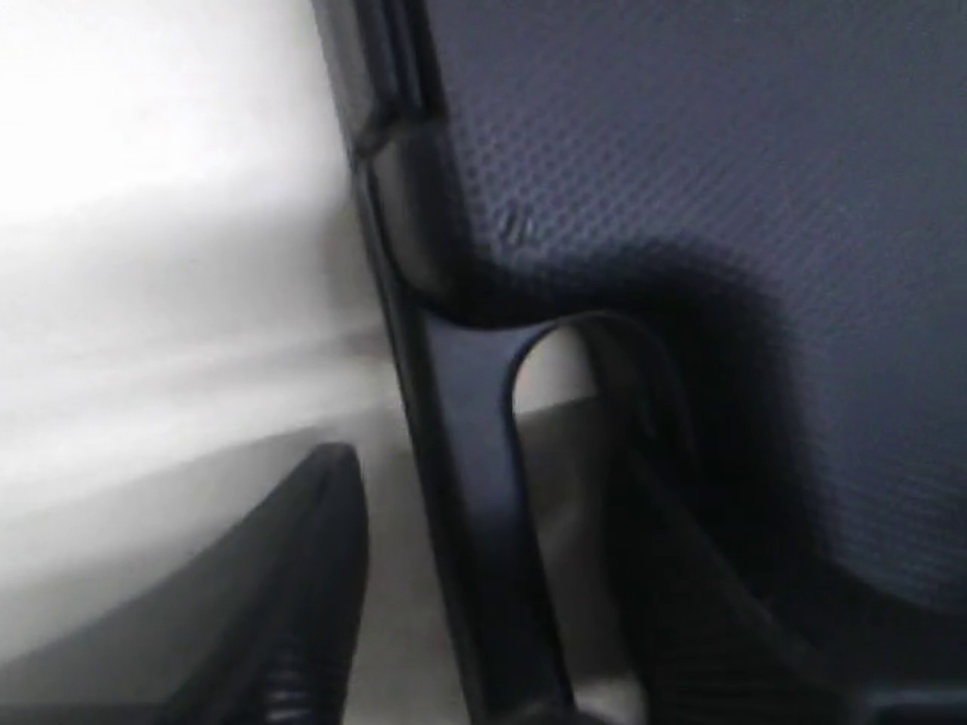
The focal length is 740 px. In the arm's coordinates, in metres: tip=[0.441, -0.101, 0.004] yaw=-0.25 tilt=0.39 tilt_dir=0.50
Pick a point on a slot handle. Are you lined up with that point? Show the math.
Slot handle: at (461, 452)
Going straight down, the gripper lands at: (491, 527)
Gap right in the image ≈ -0.008 m
Gap up in the image ≈ 0.015 m
Image right, in the arm's axes = (cos(yaw), sin(yaw)) = (cos(-0.25), sin(-0.25)) = (0.969, -0.247)
Image up, in the arm's axes = (-sin(yaw), cos(yaw)) = (0.247, 0.969)
Move = gap right × image right + gap up × image up = -0.008 × (0.969, -0.247) + 0.015 × (0.247, 0.969) = (-0.004, 0.017) m
Target = tip + move = (0.441, -0.101) + (-0.004, 0.017) = (0.437, -0.084) m
Distance to move = √((-0.004)² + 0.017²) = 0.017 m
Lined up (within 0.02 m)? 0.017 < 0.02, so yes
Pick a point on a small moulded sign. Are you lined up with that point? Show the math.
Small moulded sign: at (519, 228)
Going straight down, the gripper lands at: (491, 527)
Gap right in the image ≈ -0.006 m, after correcting for the viewing angle (in raw pixels, the point is right of the landing spot)
Gap up in the image ≈ 0.046 m
Image right, in the arm's axes = (cos(yaw), sin(yaw)) = (cos(-0.25), sin(-0.25)) = (0.969, -0.247)
Image up, in the arm's axes = (-sin(yaw), cos(yaw)) = (0.247, 0.969)
Move = gap right × image right + gap up × image up = -0.006 × (0.969, -0.247) + 0.046 × (0.247, 0.969) = (0.006, 0.046) m
Target = tip + move = (0.441, -0.101) + (0.006, 0.046) = (0.447, -0.055) m
Distance to move = √(0.006² + 0.046²) = 0.046 m
Lined up (within 0.02 m)? 0.046 ≥ 0.02, so no
